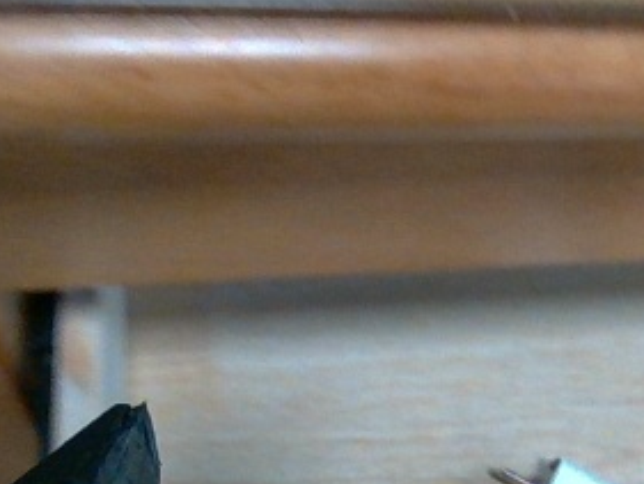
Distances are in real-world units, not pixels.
> what is distance between point <438, 90> and point <257, 83>
29 mm
> For this image, determine the depth of point <438, 90>.
146 mm
> What is the Euclidean distance between point <49, 81> and point <170, 67>?
17 mm
> Now find how far point <340, 453> is from point <108, 99>.
207 mm
> From where this photo was taken, how far away is point <108, 99>?
138 mm
> What's the z-distance of point <257, 83> from the camera?
140 mm
> Distance to point <340, 453> exceeds distance to point <170, 67> by how much?
181 mm
